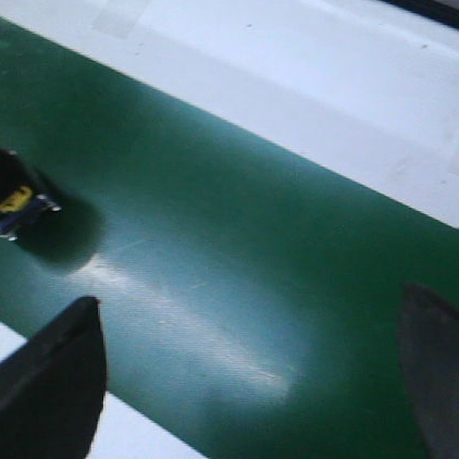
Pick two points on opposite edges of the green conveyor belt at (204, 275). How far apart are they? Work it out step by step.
Physical size ≈ 14.3 cm
Edges: (141, 410), (267, 142)
Size in pixels = √((267 − 141)² + (410 − 142)²) = 296 px
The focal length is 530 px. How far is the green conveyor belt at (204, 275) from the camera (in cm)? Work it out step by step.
Distance = focal length × physical size / size in pixels = 530 × 14.3 / 296 = 25.6 cm
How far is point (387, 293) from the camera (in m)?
0.251
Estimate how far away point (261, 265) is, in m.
0.260
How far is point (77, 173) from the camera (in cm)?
28.4
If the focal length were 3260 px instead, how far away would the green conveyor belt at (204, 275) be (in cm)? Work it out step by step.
Distance = focal length × physical size / size in pixels = 3260 × 14.3 / 296 = 157.5 cm
